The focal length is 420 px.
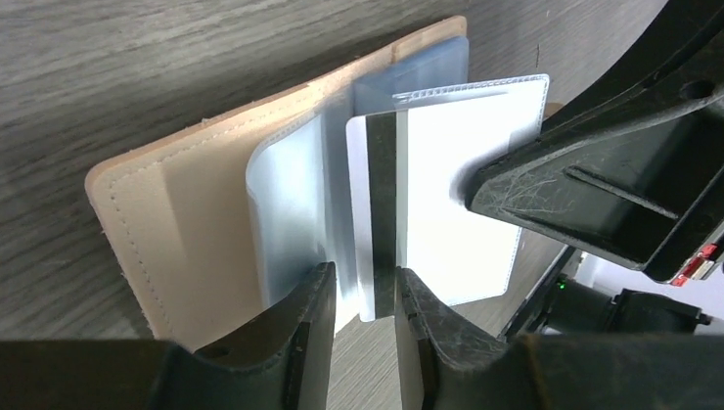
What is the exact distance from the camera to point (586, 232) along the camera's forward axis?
6.23 inches

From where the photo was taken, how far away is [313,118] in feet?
0.415

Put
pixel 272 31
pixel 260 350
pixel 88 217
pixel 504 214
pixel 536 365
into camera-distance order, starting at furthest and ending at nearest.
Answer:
pixel 504 214 → pixel 272 31 → pixel 88 217 → pixel 260 350 → pixel 536 365

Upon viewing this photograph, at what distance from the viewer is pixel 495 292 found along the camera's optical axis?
0.565ft

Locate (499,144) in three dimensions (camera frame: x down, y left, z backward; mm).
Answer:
(-20, -45, -137)

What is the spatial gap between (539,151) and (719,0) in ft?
0.281

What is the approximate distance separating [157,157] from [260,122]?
2.9 centimetres

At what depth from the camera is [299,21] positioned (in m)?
0.125

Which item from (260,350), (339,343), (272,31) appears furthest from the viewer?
(339,343)

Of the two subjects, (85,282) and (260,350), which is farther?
(85,282)

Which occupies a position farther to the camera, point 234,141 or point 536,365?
point 234,141

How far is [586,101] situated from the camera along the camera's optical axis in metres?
0.151

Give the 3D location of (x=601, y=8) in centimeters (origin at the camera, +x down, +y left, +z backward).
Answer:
(-15.0, -18.2, -32.0)

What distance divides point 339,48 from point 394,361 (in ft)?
0.608

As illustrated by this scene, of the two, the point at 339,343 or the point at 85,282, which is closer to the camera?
the point at 85,282

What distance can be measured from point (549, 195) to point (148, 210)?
12.4 centimetres

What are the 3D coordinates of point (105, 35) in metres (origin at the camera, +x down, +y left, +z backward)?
(-0.036, 0.054, -0.090)

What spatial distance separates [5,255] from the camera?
3.52 inches

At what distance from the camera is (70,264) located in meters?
0.099

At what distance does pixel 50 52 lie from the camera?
8.4 centimetres

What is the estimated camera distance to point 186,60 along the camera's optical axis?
10.4cm

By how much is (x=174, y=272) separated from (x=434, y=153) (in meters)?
0.083
